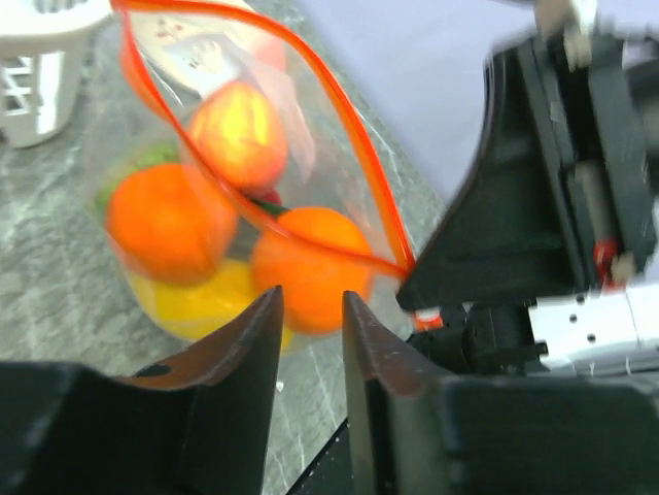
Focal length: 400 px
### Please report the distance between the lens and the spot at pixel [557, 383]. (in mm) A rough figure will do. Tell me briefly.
I'd say 33 mm.

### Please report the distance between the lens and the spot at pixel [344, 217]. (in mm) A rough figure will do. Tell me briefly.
I'd say 232 mm.

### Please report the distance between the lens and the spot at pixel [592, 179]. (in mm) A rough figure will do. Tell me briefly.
I'd say 144 mm.

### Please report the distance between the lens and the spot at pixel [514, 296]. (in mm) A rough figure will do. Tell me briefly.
I'd say 175 mm.

